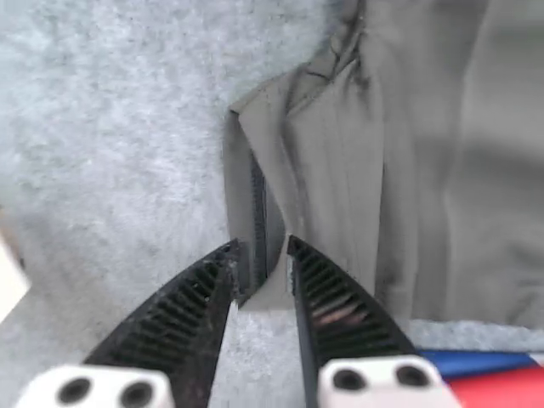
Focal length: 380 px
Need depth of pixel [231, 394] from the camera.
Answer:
9.4 inches
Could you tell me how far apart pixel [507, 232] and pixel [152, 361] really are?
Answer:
6.8 inches
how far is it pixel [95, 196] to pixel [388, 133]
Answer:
5.1 inches
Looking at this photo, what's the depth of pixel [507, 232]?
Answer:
7.2 inches
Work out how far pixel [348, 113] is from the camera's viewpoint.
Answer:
5.8 inches
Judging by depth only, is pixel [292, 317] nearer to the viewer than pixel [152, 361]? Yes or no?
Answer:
No
